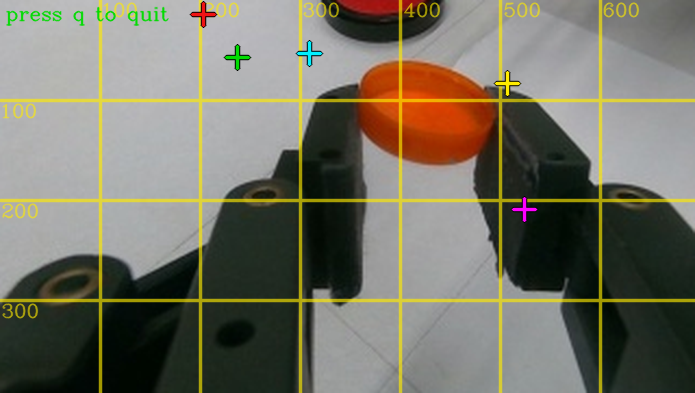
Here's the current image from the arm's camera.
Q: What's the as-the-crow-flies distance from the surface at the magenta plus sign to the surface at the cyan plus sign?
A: 19.1 cm
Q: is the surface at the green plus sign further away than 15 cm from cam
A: Yes
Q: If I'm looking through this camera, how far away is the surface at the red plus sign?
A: 27.1 cm
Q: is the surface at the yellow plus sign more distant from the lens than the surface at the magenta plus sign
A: Yes
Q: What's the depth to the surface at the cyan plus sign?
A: 24.4 cm
